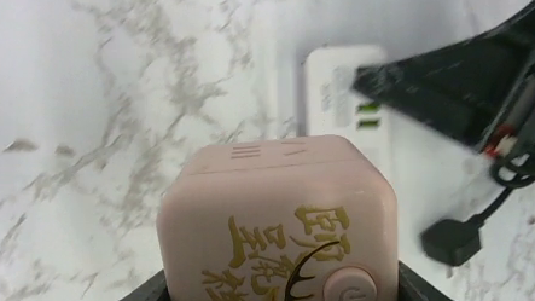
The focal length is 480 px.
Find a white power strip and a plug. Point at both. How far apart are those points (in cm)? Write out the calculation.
White power strip: pixel (338, 110), depth ≈ 31.0 cm
Plug: pixel (451, 242), depth ≈ 34.6 cm
Gap across the image ≈ 12.3 cm
Depth gap = 34.6 - 31.0 = 3.6 cm
Straight-line distance = √(gap across the image² + depth gap²) = √(12.3² + 3.6²) = 12.8 cm
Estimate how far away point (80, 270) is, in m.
0.25
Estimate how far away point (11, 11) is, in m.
0.23
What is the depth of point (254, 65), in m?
0.29
